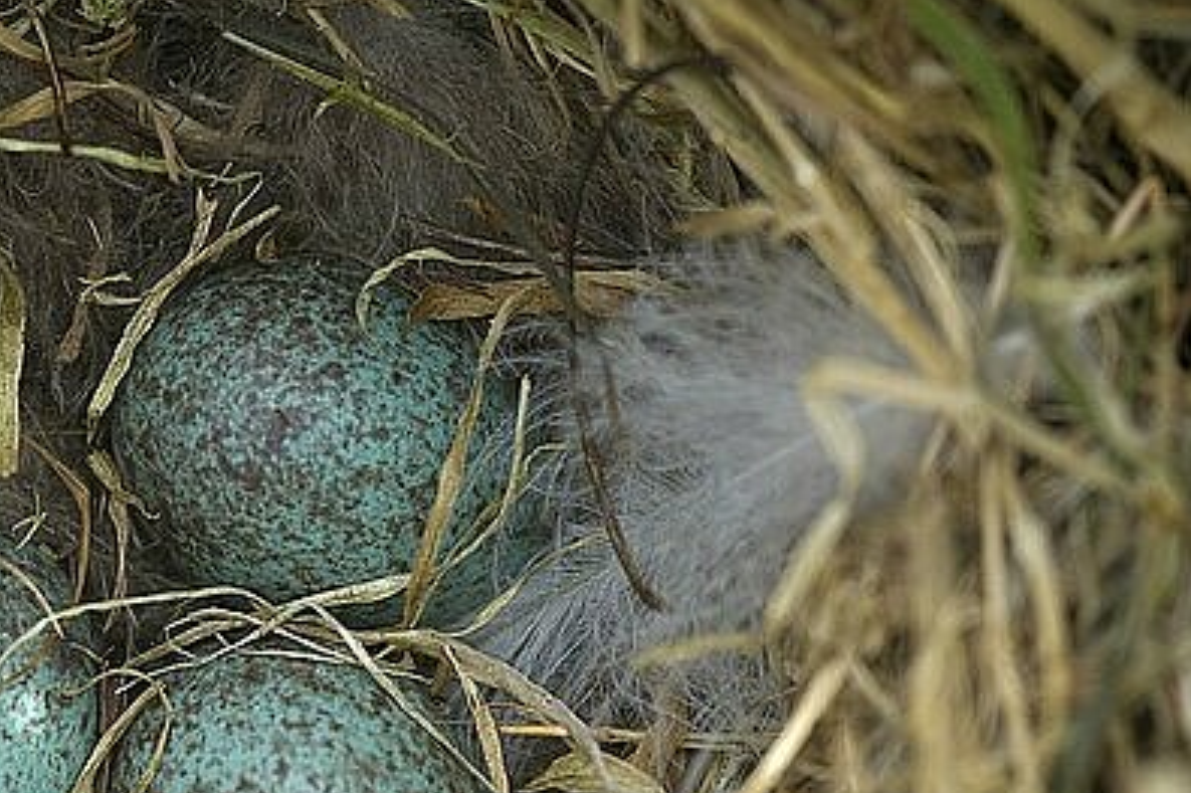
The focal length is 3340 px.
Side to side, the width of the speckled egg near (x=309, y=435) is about 2 centimeters.
